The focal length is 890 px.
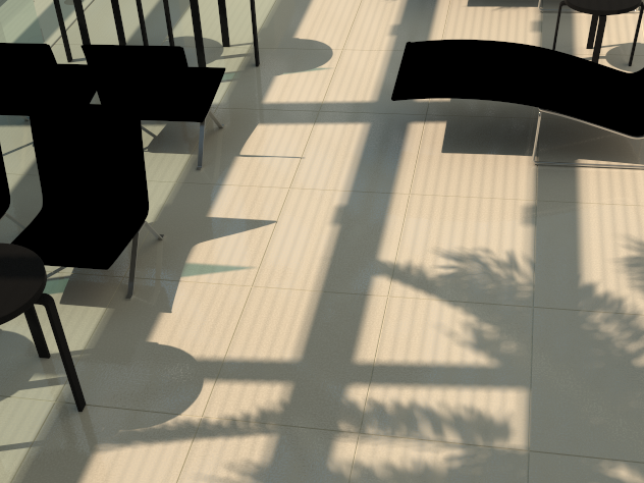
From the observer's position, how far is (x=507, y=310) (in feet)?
16.9

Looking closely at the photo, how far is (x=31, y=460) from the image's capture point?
4.27m

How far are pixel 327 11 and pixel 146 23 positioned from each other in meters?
1.70

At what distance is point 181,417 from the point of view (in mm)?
4497

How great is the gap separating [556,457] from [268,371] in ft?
5.13

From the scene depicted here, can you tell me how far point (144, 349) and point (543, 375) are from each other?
218 cm

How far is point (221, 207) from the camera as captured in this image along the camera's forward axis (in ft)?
20.3

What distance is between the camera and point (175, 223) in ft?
19.8

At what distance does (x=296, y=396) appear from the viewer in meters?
4.60

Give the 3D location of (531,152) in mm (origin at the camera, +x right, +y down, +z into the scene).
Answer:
(1457, -591, 6609)

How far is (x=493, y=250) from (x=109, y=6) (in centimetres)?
538

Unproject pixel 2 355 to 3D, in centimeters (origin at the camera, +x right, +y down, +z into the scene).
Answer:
(-182, 63, 497)

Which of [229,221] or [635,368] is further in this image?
[229,221]

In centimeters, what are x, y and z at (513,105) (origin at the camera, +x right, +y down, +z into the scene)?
(143, -98, 721)

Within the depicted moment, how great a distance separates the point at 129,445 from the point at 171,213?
217 cm

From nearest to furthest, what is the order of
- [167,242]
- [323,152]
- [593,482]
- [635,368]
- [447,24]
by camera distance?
1. [593,482]
2. [635,368]
3. [167,242]
4. [323,152]
5. [447,24]

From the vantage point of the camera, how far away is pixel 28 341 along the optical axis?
5061 millimetres

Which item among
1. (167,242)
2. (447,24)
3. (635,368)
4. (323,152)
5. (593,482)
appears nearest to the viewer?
(593,482)

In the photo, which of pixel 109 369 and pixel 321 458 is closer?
pixel 321 458

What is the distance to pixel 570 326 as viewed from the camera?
16.4 ft

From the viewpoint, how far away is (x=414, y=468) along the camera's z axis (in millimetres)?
4154

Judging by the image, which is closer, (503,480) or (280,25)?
(503,480)

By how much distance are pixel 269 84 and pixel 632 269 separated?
11.6 feet
